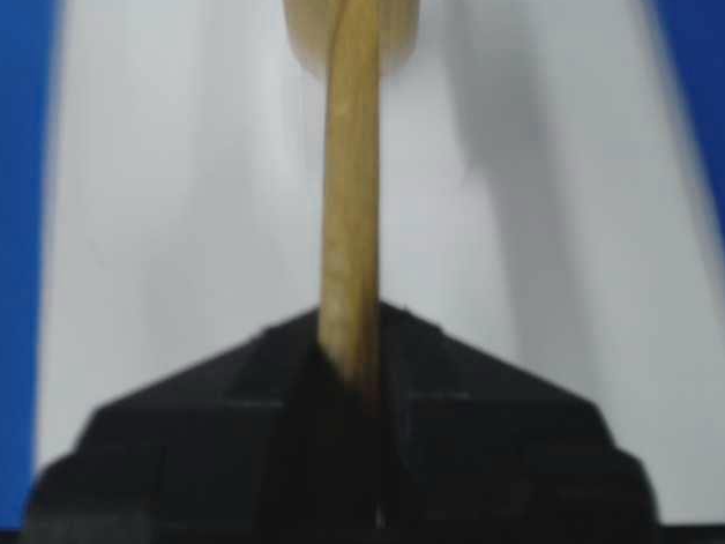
> Is the point at (x=104, y=273) out past 40 cm from the camera? Write 1 for yes and 0 for no.
0
> quick q: the point at (x=359, y=317) farther from cam than the point at (x=711, y=333)? Write 1 for yes and 0 for no.
0
> I need the actual distance from the point at (x=228, y=256) to the point at (x=104, y=273), not the on-screen one. Measure in centimetres. Round it. Digits only.
4
> distance the point at (x=711, y=333) and the point at (x=122, y=380)
Measure in centimetres. Round it. Digits only.
20
